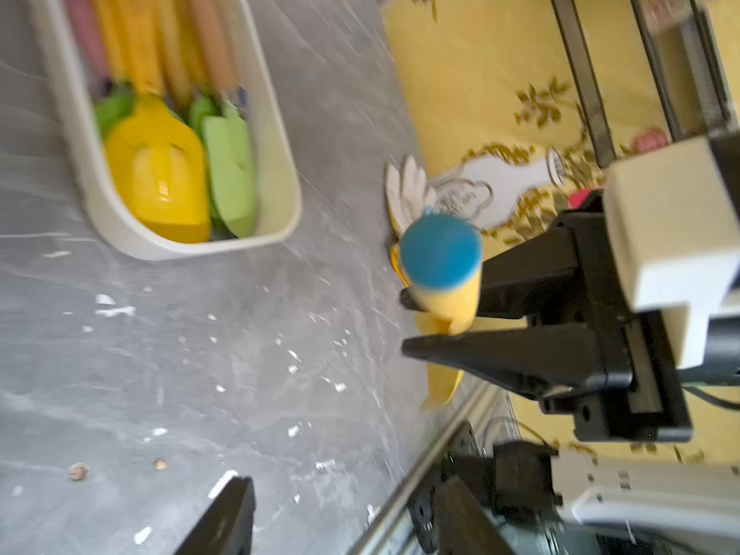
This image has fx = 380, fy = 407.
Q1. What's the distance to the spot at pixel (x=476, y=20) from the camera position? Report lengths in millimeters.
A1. 710

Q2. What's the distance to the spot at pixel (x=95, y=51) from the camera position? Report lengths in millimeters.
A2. 251

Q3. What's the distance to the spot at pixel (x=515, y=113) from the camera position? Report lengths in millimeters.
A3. 706

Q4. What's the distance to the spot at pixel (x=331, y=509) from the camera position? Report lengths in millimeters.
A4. 369

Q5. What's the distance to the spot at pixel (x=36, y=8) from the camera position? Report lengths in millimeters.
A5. 248

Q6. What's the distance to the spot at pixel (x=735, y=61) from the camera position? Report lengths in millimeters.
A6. 562

